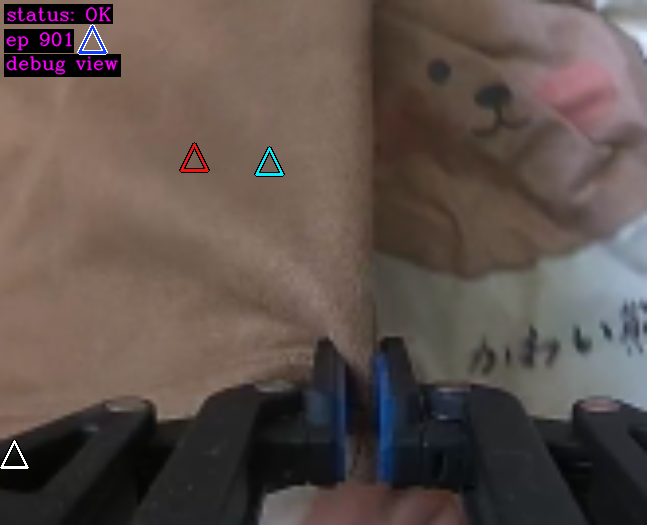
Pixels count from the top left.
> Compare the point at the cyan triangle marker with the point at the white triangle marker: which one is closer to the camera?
point at the white triangle marker
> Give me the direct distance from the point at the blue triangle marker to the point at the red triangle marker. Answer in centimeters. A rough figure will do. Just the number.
6
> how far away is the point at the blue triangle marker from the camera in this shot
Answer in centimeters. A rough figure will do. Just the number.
19
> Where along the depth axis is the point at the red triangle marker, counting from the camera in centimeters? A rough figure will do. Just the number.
17
